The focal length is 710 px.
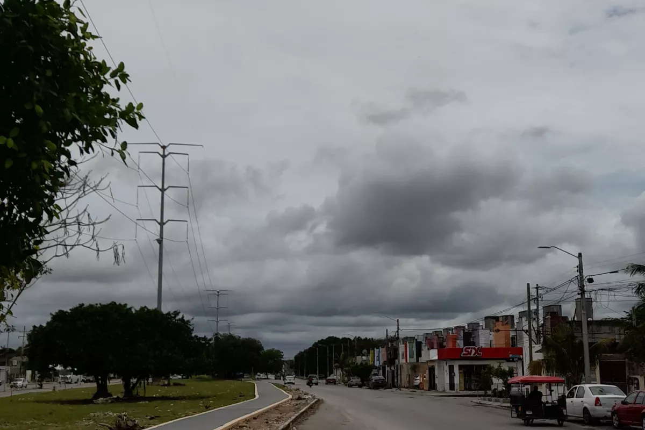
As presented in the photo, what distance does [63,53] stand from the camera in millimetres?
5719

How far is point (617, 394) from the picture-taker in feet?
91.3

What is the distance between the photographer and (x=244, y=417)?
83.6ft

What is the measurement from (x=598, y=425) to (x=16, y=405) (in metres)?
29.4

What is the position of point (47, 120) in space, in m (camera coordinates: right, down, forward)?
(-2.13, -0.73, 5.48)

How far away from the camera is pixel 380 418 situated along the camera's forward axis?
29781 mm

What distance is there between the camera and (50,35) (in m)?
5.59

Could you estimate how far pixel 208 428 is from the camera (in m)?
20.7

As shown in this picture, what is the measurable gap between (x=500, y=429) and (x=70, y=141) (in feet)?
72.4

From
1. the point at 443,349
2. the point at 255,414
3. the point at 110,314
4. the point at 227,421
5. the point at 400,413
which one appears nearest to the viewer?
the point at 227,421

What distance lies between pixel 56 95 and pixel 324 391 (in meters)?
71.1

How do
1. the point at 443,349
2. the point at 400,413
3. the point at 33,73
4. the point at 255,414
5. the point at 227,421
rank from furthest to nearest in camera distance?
1. the point at 443,349
2. the point at 400,413
3. the point at 255,414
4. the point at 227,421
5. the point at 33,73

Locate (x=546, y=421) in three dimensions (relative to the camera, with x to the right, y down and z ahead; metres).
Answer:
(9.31, 8.57, 29.48)

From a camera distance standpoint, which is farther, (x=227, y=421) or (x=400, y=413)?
(x=400, y=413)

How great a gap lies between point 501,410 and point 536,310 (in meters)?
15.4

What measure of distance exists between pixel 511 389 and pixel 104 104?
118 feet

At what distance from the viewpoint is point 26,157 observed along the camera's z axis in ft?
17.8

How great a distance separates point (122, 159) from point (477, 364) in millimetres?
73627

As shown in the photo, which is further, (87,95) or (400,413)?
(400,413)

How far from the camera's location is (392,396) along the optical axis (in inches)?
2317

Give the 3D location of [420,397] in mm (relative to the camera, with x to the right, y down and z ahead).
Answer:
(8101, 15070, 58531)

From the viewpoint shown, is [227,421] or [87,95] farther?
[227,421]

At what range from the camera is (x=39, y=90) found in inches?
212
